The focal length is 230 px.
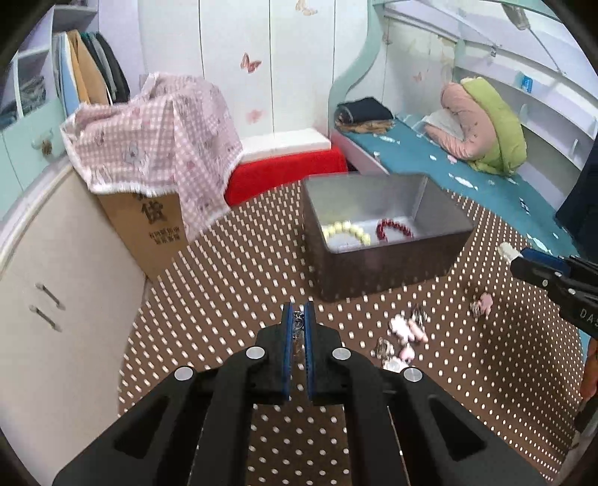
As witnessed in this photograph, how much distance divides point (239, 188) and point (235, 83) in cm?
66.6

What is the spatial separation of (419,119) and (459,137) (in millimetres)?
413

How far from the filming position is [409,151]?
1087 mm

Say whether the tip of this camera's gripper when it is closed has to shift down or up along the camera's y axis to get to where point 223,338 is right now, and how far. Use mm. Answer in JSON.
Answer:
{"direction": "down", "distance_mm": 39}

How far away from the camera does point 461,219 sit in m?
0.178

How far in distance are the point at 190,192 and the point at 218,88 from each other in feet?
2.865

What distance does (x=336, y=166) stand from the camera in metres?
1.307

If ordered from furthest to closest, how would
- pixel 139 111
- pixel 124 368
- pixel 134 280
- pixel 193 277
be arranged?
pixel 134 280, pixel 139 111, pixel 193 277, pixel 124 368

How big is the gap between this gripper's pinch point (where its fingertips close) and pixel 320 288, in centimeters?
7.1

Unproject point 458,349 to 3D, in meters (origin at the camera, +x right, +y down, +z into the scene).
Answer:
(0.140, 0.088, 0.157)

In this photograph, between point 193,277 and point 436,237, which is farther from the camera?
point 193,277

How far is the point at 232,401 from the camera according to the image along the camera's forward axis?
0.172ft

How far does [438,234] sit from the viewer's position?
0.158m

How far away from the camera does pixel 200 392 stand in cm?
6.0

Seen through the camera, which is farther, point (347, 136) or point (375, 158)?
point (347, 136)

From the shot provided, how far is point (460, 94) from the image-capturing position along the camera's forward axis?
92.6cm

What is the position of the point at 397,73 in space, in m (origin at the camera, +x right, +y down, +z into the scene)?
(0.709, -1.294, 1.204)

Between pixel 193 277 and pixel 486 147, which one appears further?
pixel 486 147

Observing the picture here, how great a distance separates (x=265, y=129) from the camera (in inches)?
53.44

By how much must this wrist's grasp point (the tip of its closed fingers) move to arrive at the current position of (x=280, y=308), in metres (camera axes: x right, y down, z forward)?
(-0.017, 0.015, 0.066)

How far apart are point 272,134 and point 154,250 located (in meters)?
1.004

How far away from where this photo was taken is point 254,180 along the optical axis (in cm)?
121.3

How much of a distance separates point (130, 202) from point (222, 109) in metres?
0.684

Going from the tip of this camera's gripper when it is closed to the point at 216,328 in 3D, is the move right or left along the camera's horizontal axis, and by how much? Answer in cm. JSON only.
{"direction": "left", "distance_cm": 7.3}

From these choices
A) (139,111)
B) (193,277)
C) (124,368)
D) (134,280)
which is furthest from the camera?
(134,280)

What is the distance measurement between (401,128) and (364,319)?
164.4 centimetres

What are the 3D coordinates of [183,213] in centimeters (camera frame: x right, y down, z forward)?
(-38.5, -12.4, 69.0)
